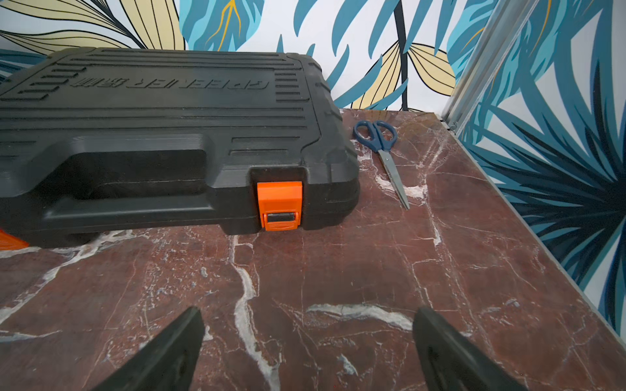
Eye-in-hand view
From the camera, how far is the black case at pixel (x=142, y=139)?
184 mm.
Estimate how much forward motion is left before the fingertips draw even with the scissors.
256 mm.
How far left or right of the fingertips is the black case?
140 mm to the left.
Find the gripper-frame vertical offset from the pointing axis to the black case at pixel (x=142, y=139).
43 mm up.
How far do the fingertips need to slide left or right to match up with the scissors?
103 mm to the right.
